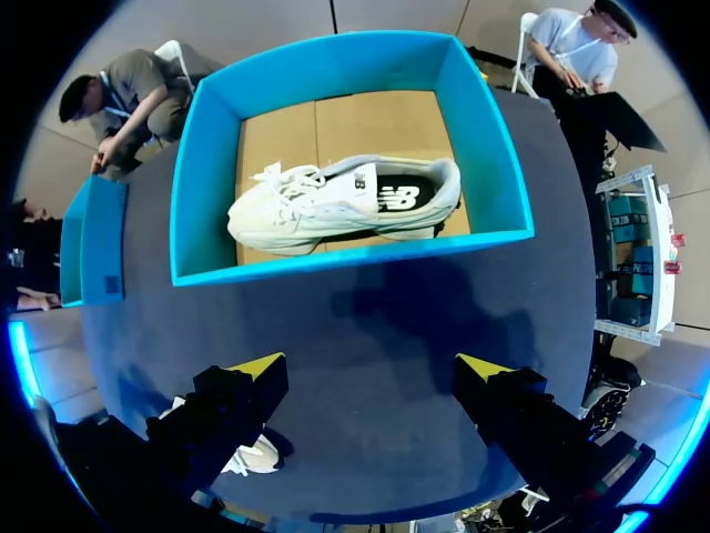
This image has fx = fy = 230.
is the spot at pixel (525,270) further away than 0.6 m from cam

no

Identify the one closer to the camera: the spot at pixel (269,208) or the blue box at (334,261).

the blue box at (334,261)

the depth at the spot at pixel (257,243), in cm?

26 cm

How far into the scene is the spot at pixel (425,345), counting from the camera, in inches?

13 in

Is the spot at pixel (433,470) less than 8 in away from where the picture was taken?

no

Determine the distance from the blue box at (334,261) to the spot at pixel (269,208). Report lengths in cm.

12 cm

